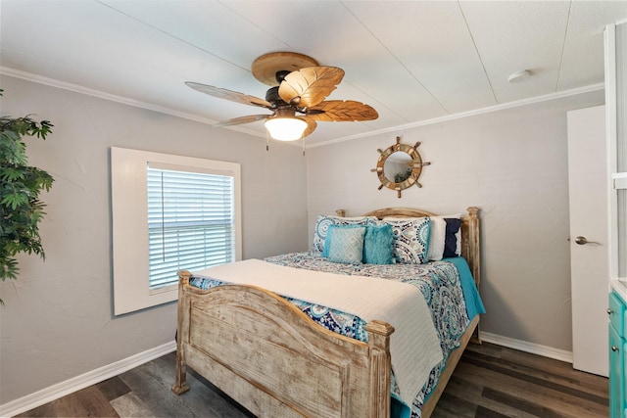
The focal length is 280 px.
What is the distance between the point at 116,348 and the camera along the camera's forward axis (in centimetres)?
237

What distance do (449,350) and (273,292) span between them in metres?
1.20

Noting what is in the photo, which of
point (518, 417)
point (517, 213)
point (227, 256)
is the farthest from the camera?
point (227, 256)

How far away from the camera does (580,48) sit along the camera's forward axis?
1743mm

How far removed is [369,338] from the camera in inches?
45.6

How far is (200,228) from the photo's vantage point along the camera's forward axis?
9.68 ft

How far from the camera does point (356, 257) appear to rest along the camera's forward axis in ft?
8.31

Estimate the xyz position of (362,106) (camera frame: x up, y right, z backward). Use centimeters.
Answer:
(66, 32, -181)

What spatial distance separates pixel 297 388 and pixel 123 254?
6.15ft

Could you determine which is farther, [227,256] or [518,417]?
[227,256]

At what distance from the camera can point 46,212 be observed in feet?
6.58

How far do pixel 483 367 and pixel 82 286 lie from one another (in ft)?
10.7

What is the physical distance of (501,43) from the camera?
65.9 inches

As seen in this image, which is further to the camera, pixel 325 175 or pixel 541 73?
pixel 325 175

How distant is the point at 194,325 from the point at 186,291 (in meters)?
0.25

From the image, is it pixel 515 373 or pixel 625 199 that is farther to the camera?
pixel 515 373

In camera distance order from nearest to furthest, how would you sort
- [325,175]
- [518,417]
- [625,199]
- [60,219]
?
[625,199] → [518,417] → [60,219] → [325,175]

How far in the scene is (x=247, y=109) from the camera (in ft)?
8.82

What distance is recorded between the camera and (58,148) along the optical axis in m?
2.08

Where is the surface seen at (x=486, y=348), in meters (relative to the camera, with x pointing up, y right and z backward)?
(-1.31, 1.63, -2.69)

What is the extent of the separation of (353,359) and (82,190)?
7.62 ft

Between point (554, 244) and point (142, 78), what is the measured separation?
358 centimetres

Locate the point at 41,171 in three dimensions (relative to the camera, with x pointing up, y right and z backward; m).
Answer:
(0.23, -1.66, -1.74)
